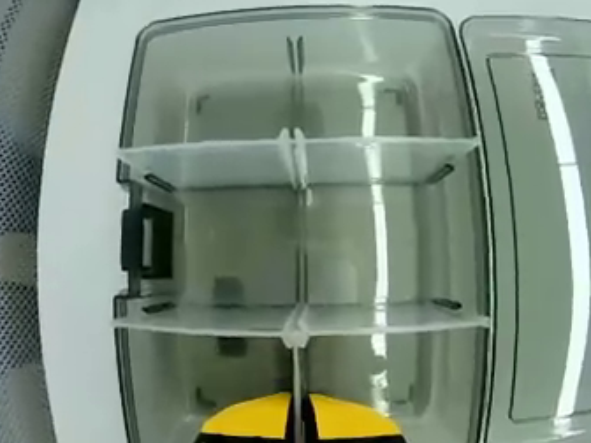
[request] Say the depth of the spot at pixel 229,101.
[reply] ~6.2 inches
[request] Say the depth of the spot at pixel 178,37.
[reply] ~4.8 inches
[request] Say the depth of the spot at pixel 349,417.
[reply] ~3.5 inches
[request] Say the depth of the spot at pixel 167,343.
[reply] ~5.4 inches
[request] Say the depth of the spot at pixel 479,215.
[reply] ~4.0 inches
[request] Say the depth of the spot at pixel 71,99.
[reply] ~6.5 inches
